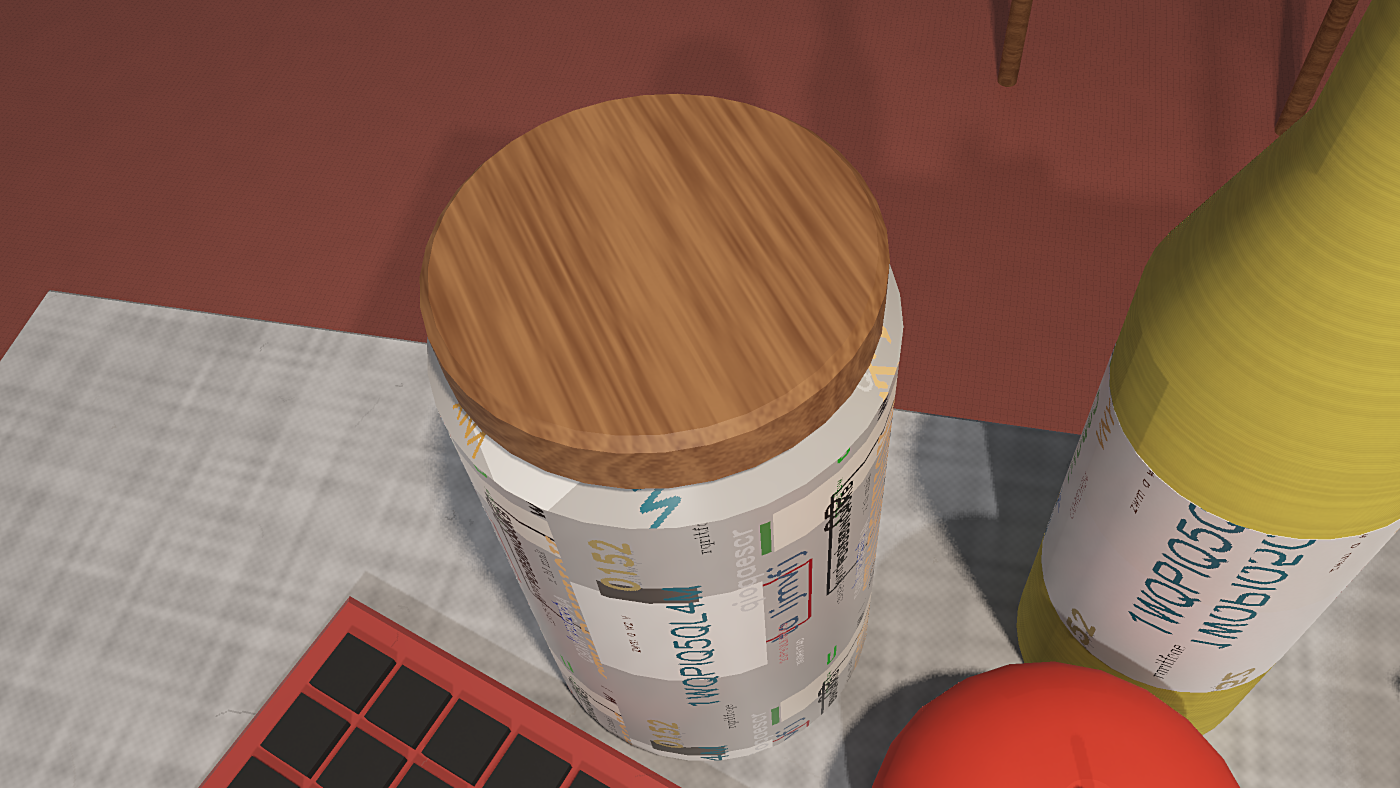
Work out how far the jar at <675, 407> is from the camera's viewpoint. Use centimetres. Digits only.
17.8
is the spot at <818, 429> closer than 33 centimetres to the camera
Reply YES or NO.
YES.
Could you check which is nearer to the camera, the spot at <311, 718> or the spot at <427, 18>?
spot at <311, 718>
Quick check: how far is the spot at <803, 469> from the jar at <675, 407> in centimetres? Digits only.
2.7
